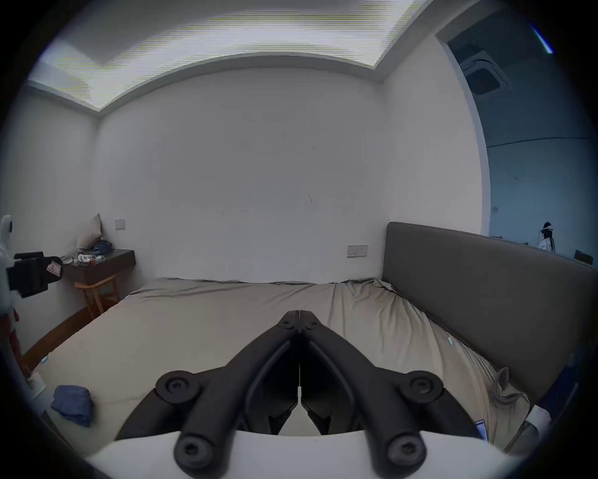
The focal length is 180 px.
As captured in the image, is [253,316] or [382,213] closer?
[253,316]

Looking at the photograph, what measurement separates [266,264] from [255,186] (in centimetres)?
57.8

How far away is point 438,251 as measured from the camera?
2.498 ft

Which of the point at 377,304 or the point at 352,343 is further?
the point at 377,304

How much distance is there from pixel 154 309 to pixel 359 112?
204.8 centimetres

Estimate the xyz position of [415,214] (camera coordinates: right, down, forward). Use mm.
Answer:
(799, -175, 1034)

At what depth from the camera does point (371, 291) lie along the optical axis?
118.6cm

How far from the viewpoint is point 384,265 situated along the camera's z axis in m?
1.347

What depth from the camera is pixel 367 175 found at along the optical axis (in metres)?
1.271

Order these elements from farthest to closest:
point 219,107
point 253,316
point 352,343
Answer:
point 219,107
point 253,316
point 352,343

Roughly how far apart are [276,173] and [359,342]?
3.785ft

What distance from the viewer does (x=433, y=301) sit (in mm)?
766

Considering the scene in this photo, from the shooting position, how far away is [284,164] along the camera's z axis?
120.4 centimetres

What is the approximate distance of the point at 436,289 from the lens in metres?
0.756

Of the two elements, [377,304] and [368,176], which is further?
[368,176]

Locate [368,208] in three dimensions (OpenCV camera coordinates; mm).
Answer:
(547, -246, 1316)

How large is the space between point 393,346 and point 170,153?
6.335 ft

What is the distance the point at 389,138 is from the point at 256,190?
120.1 centimetres

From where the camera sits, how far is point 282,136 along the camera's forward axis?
3.818 feet

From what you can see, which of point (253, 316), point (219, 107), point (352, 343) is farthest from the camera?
point (219, 107)

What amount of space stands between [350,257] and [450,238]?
791mm

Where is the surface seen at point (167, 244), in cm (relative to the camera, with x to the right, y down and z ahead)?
(-108.9, 4.1, 120.9)

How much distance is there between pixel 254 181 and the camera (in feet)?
3.950
